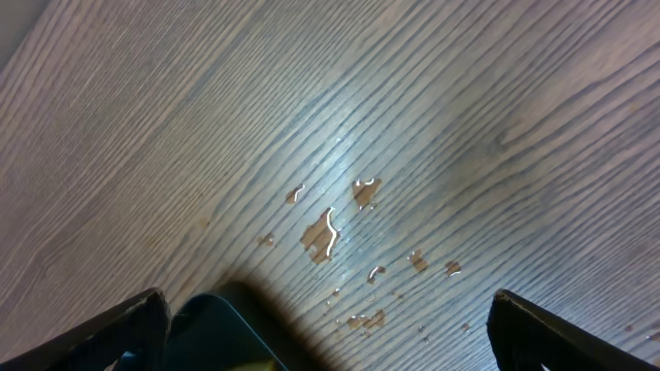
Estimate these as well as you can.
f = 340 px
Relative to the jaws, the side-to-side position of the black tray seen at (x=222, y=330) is 0.095 metres to the left.
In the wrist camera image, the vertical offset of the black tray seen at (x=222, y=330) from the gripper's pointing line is 0.174 metres down.
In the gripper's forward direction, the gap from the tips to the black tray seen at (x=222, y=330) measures 0.146 metres.
